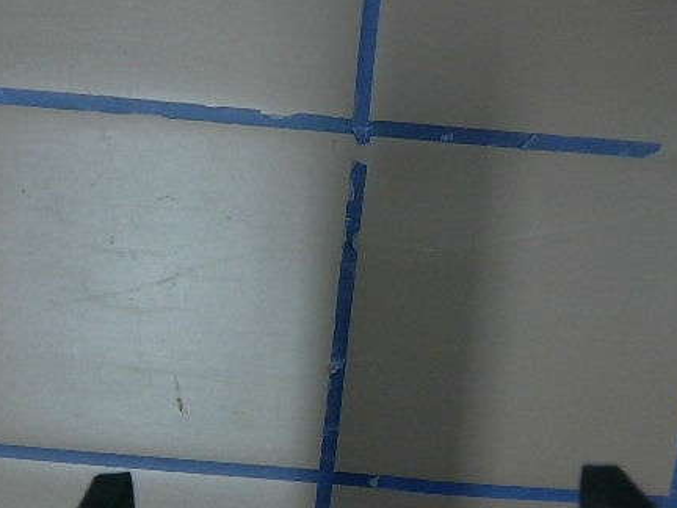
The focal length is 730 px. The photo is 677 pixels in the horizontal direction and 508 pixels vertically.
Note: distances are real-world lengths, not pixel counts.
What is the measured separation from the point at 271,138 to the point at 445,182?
113 millimetres

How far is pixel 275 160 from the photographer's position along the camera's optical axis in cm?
45.1

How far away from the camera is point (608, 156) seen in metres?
0.462

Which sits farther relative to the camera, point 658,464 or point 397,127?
point 658,464

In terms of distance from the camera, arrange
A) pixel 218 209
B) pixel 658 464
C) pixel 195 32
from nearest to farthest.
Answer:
pixel 195 32 → pixel 218 209 → pixel 658 464

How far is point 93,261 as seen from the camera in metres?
0.461

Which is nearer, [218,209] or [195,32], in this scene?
[195,32]

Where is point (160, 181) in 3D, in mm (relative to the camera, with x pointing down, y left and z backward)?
(-46, 112, -451)

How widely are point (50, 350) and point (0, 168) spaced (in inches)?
4.86

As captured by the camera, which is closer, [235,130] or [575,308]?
[235,130]

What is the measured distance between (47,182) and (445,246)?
0.256 meters

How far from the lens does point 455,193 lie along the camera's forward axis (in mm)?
463

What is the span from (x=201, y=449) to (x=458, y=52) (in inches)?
12.20

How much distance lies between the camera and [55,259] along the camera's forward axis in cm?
46.0

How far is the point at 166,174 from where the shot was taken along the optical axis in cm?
45.0

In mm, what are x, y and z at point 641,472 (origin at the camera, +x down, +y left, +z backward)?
(150, -207, -518)

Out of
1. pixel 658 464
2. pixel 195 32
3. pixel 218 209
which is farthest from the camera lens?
pixel 658 464

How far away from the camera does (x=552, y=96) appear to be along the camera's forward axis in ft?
1.479

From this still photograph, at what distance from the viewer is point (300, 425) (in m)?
0.497

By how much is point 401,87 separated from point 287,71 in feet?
0.232

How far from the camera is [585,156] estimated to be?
461 mm

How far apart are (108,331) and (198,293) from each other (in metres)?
0.065

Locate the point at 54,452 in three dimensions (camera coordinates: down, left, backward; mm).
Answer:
(136, 195, -493)
